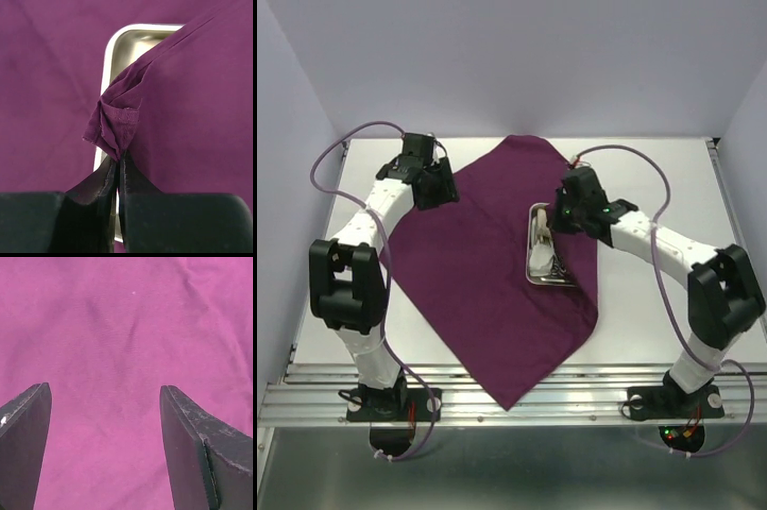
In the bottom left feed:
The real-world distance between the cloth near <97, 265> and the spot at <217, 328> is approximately 108 millimetres.
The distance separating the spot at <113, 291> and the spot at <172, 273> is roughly 46 millimetres.
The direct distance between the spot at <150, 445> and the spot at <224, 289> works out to 138 millimetres.
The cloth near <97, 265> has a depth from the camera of 240 millimetres.
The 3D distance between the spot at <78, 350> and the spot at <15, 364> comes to 46 millimetres.
